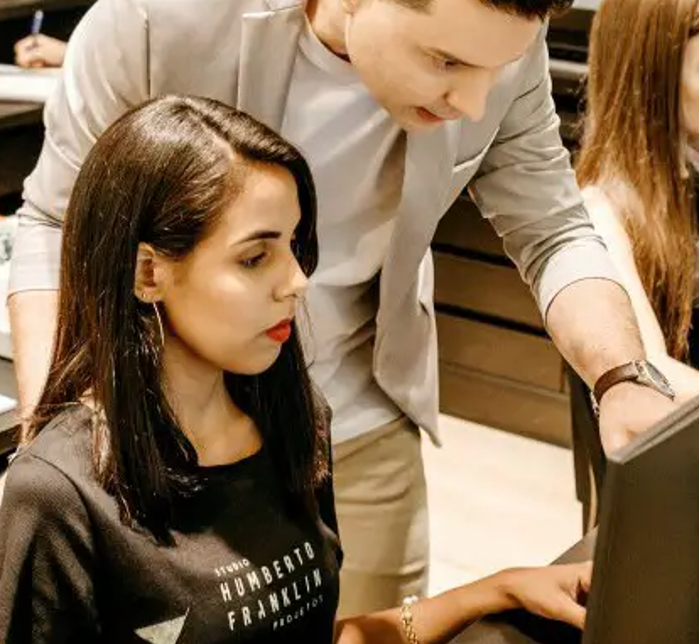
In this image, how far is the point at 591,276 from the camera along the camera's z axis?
6.36ft

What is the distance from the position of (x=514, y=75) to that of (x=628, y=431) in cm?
48

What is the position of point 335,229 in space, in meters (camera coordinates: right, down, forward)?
(-0.02, -0.11, 1.92)

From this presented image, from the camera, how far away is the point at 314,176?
74.5 inches

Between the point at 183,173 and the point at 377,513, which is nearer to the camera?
the point at 183,173

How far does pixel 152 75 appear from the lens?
180 centimetres

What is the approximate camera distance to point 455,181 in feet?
6.38

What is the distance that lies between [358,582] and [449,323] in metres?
2.11

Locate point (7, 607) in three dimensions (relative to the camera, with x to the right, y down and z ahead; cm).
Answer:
(-28, 23, 132)

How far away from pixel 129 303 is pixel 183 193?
0.11m

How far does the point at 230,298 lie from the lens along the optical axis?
1.47 meters

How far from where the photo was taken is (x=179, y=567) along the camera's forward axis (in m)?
1.43

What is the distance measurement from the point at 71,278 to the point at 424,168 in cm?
55

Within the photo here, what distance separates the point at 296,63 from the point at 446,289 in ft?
7.93

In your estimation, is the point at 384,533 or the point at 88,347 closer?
the point at 88,347

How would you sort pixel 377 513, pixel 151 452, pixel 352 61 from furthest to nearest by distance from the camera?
pixel 377 513 → pixel 352 61 → pixel 151 452

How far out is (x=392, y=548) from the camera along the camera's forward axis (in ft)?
7.09

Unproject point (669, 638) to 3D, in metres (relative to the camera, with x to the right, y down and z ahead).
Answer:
(0.21, 0.21, 1.07)

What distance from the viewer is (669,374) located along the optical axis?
7.68 feet

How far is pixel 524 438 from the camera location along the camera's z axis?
4.16m

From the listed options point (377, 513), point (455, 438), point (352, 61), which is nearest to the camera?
point (352, 61)

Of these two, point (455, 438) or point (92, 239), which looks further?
point (455, 438)

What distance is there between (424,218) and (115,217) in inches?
22.0
